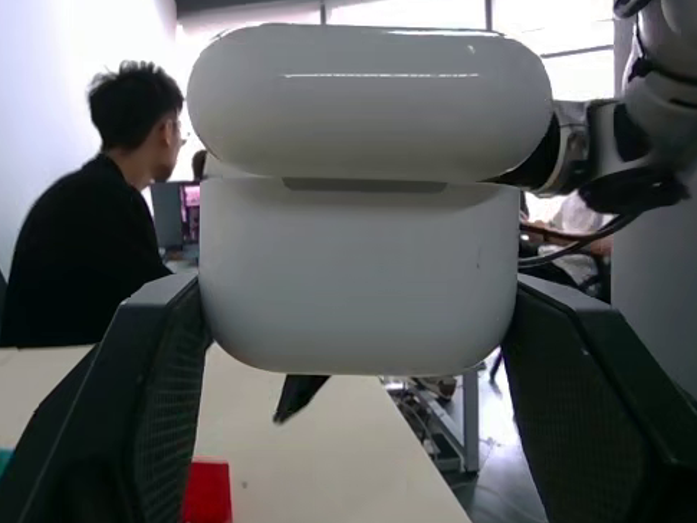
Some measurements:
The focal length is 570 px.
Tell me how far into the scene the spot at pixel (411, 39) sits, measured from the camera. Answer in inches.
About 2.9 in.
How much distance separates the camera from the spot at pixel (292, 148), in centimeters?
7.6 cm or so.
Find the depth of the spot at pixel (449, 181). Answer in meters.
Around 0.083 m.
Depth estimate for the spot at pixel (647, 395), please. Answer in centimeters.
6.4 cm or so.
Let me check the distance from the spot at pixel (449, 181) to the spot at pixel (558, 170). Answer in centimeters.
They're about 29.5 cm apart.
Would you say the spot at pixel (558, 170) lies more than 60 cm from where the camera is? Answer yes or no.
No.
